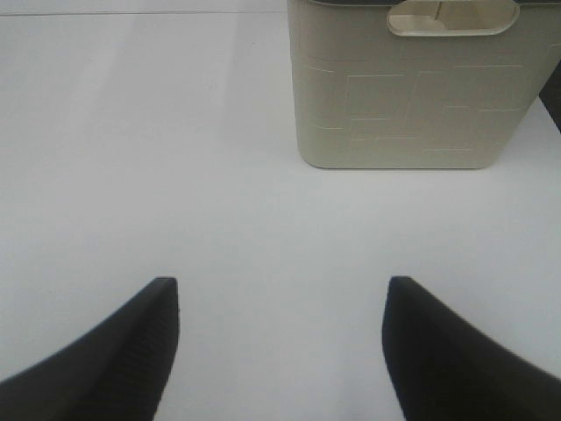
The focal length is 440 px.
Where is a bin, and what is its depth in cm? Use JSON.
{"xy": [412, 96], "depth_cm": 35.1}
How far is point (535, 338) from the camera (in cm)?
32.2
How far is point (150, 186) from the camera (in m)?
0.408
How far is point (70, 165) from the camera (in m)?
0.423
